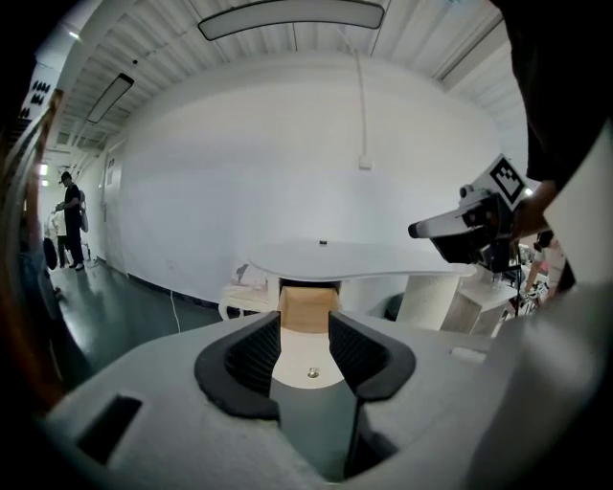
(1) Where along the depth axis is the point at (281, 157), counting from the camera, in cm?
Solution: I'd estimate 93.7 cm.
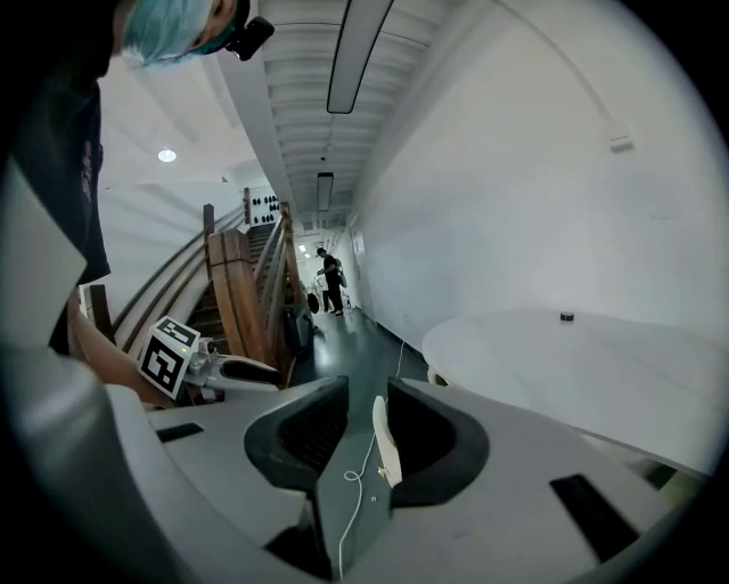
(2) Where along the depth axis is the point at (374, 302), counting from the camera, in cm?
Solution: I'd estimate 294.0 cm.
